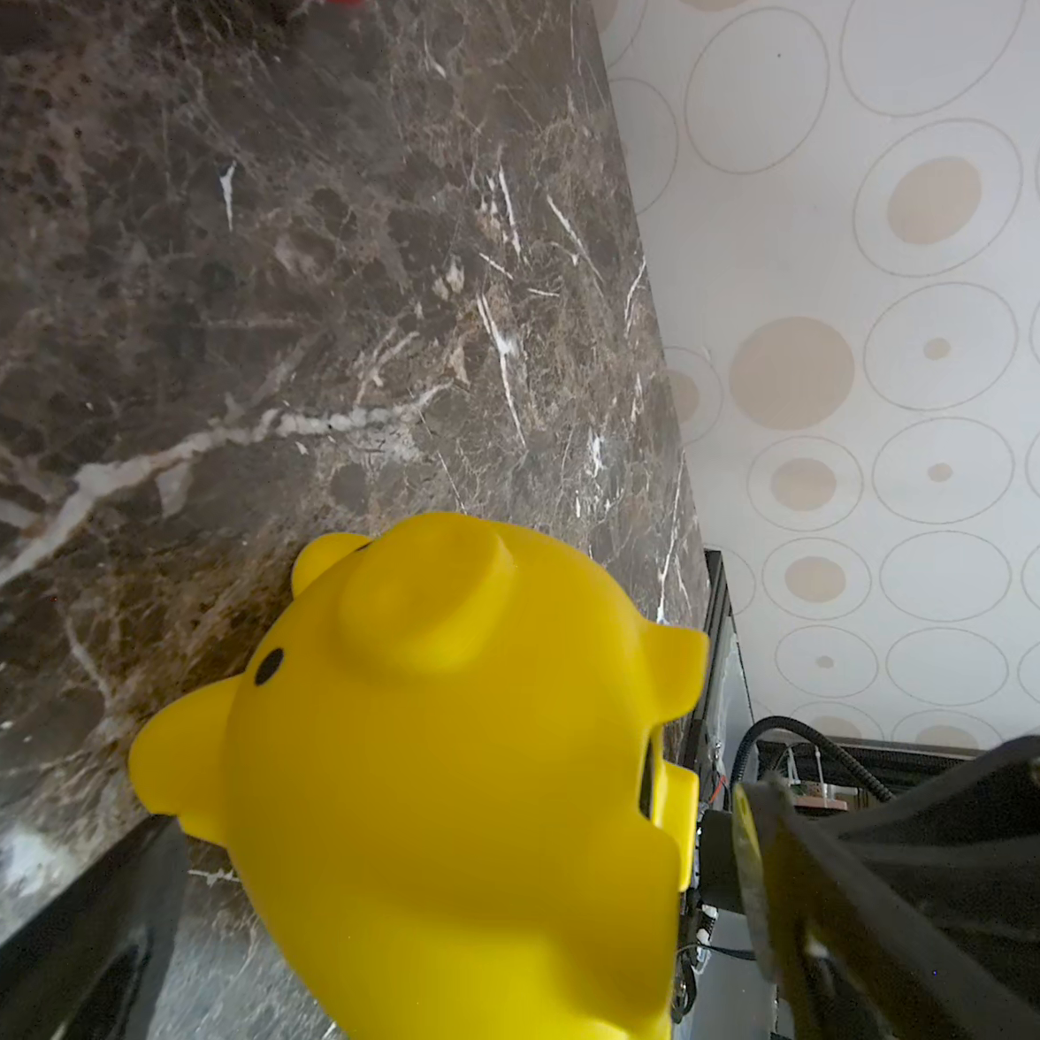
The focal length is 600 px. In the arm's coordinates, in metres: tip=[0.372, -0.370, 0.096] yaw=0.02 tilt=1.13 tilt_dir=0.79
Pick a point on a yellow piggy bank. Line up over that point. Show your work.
Yellow piggy bank: at (443, 802)
Where the gripper would land: (474, 845)
Offset right in the picture ≈ -0.008 m
Offset up in the picture ≈ 0.008 m
Picture right, in the arm's axes = (cos(yaw), sin(yaw)) = (cos(0.02), sin(0.02)) = (1.000, 0.020)
Picture up, in the arm's axes = (-sin(yaw), cos(yaw)) = (-0.020, 1.000)
Move = offset right * picture right + offset up * picture up = -0.008 * (1.000, 0.020) + 0.008 * (-0.020, 1.000) = (-0.008, 0.008) m
New position = tip + move = (0.372, -0.370) + (-0.008, 0.008) = (0.364, -0.362) m
Distance to move = sqrt((-0.008)^2 + 0.008^2) = 0.011 m
Lined up before the move (within 0.02 m)? 0.011 < 0.02, so yes
